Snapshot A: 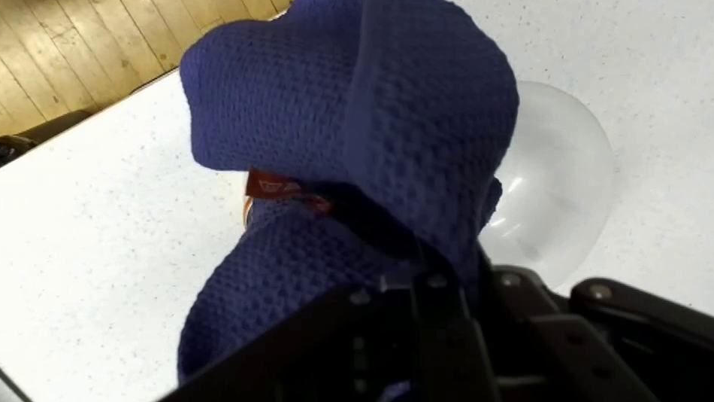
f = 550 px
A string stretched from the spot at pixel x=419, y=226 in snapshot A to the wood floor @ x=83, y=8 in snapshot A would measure 1268 mm.
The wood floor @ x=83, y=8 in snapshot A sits 1163 mm from the camera.
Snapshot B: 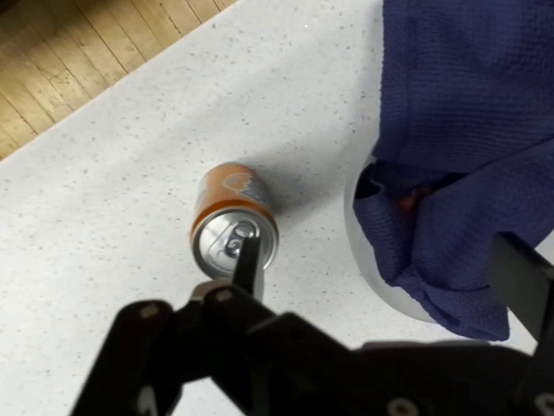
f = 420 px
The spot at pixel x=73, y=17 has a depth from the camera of 1046 mm.
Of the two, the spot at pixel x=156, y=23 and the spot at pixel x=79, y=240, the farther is the spot at pixel x=156, y=23.
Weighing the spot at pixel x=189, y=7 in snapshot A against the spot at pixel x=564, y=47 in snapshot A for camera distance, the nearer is the spot at pixel x=564, y=47 in snapshot A.
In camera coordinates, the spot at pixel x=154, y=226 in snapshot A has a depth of 488 mm.
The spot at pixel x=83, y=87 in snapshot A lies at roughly 1212 mm from the camera.
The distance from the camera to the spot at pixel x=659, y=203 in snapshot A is 590 mm.
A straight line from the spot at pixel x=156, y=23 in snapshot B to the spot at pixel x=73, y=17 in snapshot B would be 193 mm long.
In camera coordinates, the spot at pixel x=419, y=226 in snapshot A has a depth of 126 mm.
